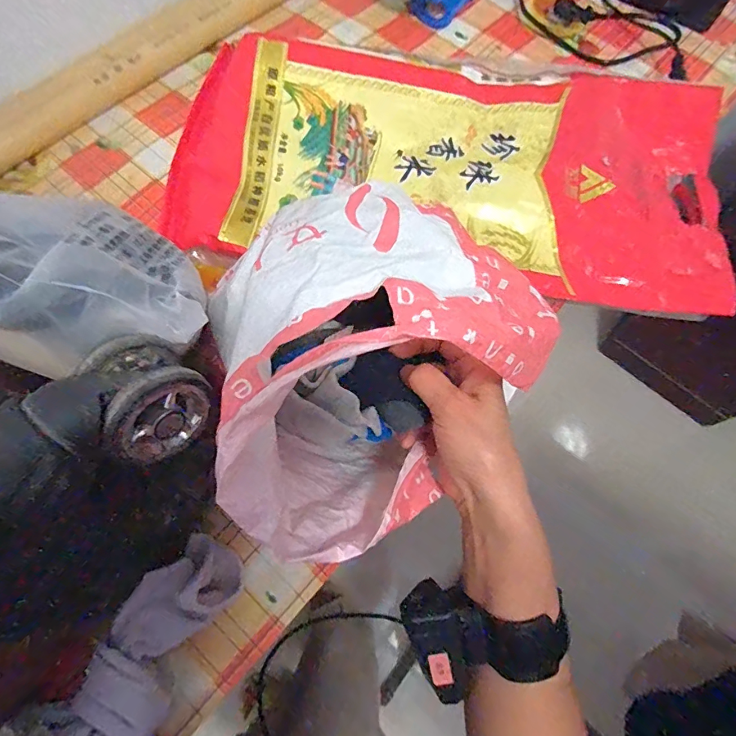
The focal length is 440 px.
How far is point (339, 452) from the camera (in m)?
0.202
